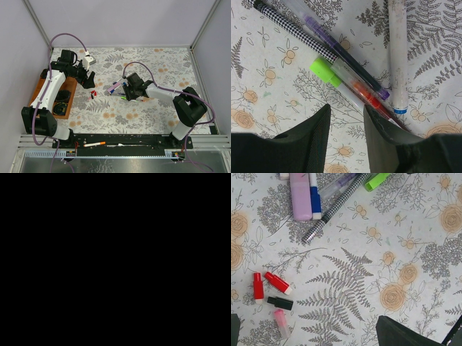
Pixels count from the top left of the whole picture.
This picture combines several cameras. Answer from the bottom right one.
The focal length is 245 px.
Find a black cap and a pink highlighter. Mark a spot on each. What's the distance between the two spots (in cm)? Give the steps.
Black cap: at (280, 302), depth ≈ 31.9 cm
Pink highlighter: at (300, 183), depth ≈ 30.2 cm
Gap in the image plane ≈ 15.1 cm
Depth gap = 31.9 - 30.2 = 1.7 cm
Total distance = sqrt(gap in the image plane^2 + depth gap^2) = sqrt(15.1^2 + 1.7^2) = 15.2 cm
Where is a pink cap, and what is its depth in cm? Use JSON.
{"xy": [281, 322], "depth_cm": 32.4}
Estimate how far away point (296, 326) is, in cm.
33.8
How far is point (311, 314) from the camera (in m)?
0.339
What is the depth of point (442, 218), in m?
0.357
